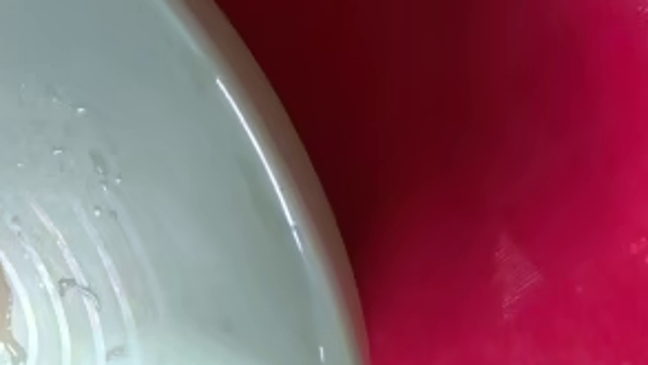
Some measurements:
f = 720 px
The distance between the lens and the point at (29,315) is 0.128 meters.
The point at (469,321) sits 0.099 meters from the camera.
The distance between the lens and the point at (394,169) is 0.095 meters.
